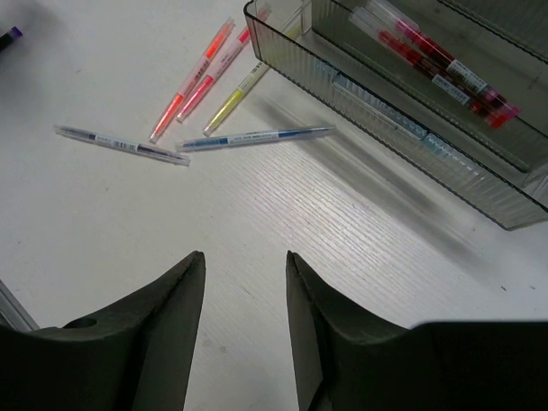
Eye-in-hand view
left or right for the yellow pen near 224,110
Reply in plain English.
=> Left!
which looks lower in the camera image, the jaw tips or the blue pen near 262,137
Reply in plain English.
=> In the camera image, the jaw tips appear lower than the blue pen near 262,137.
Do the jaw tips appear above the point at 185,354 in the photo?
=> Yes.
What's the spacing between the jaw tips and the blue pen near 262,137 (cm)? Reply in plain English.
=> The fingertips are 20.4 centimetres from the blue pen near 262,137.
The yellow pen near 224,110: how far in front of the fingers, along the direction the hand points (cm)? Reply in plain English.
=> The yellow pen near 224,110: 21.8 centimetres.
